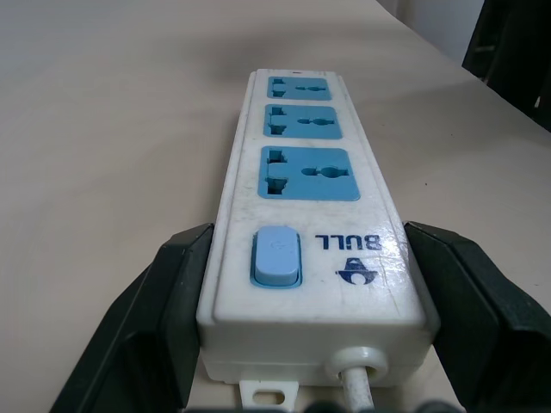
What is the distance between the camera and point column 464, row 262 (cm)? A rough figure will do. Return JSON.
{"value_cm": 7}
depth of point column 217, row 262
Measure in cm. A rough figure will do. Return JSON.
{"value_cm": 9}
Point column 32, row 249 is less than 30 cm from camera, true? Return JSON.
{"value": true}
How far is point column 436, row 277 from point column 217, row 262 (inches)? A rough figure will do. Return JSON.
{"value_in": 2}
